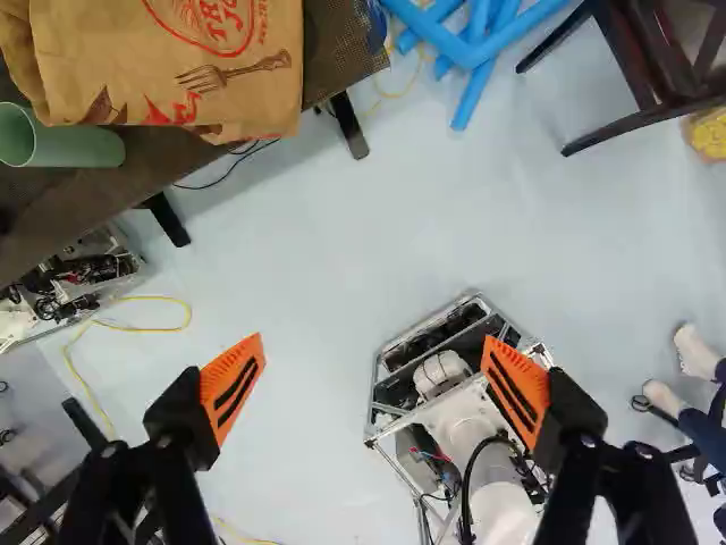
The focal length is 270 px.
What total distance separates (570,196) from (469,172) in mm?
423

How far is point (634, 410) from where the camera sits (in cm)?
131.7

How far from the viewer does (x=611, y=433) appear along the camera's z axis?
1.355 meters

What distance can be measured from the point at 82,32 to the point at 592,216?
57.06 inches

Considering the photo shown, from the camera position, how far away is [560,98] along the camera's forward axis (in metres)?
0.997

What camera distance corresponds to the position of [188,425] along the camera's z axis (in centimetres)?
10.9

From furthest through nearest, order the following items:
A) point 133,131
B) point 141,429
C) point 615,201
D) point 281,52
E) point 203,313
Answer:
point 141,429
point 203,313
point 615,201
point 133,131
point 281,52

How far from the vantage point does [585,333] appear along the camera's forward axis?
1.228 m

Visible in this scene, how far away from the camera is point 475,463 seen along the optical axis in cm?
58.9

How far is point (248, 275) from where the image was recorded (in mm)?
1236

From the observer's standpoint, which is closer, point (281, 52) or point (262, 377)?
point (281, 52)

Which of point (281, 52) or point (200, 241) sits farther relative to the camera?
point (200, 241)

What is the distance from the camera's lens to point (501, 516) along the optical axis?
481 millimetres

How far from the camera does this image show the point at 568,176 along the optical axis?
106.5 centimetres

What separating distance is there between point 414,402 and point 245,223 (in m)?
0.991

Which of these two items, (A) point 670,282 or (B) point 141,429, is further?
(B) point 141,429

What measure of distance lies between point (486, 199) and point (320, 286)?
79.7 cm

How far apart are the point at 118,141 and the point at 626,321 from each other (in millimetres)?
1825

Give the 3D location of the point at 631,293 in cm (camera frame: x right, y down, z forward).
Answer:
(113.1, 4.8, 117.1)

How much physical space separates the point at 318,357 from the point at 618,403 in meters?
1.504

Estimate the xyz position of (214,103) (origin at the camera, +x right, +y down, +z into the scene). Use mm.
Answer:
(-191, -214, 321)

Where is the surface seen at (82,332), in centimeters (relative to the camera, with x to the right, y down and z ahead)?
(-151.6, 25.7, 136.5)

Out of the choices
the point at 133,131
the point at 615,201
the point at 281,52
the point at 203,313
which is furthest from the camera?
the point at 203,313
